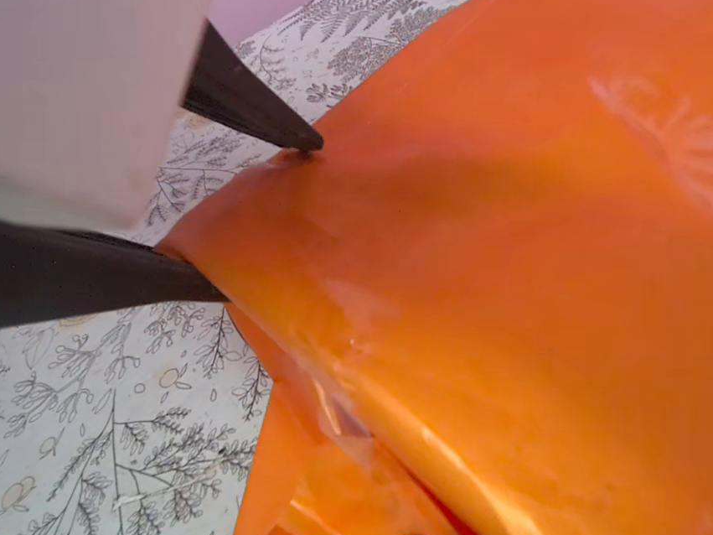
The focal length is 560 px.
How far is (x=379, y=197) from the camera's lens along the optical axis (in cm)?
13.5

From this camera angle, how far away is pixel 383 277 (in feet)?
0.378

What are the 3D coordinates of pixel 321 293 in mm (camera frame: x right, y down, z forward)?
(-7, 5, 117)

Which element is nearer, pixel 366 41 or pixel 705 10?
pixel 705 10

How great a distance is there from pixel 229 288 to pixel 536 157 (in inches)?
2.99

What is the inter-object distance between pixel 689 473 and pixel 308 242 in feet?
0.272

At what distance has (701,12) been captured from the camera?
0.477ft

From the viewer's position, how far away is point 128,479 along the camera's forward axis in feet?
0.686

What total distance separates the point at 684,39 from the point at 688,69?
1.3 centimetres

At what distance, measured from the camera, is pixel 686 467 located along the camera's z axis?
7.8 centimetres

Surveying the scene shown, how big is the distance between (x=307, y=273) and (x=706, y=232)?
78 millimetres

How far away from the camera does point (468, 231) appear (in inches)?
4.68

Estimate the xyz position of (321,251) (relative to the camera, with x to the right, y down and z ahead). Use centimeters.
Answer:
(-0.8, -0.4, 12.6)

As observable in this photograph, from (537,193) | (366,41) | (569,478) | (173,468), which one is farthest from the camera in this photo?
(366,41)

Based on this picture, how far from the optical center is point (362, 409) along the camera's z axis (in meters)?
0.098

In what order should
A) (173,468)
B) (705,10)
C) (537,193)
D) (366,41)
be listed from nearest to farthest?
(537,193) < (705,10) < (173,468) < (366,41)

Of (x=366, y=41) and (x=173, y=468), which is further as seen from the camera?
(x=366, y=41)

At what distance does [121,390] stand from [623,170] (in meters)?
0.212

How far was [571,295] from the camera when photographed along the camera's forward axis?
0.101 meters

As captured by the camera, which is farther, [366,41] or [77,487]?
[366,41]

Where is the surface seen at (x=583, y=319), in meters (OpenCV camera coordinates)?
(0.039, 0.008, 0.097)

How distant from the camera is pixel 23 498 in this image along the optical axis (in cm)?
21.9

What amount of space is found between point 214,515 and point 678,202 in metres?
0.159
